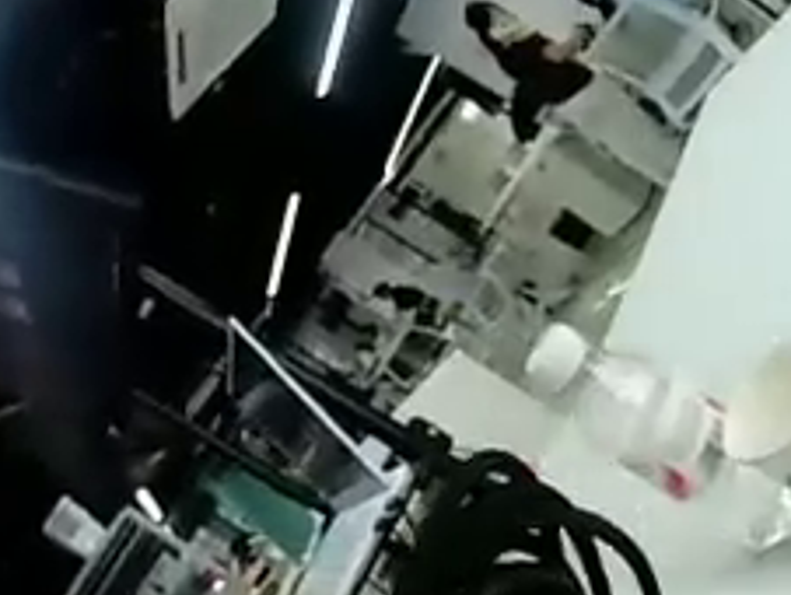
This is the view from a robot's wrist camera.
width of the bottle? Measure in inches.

1.9 in

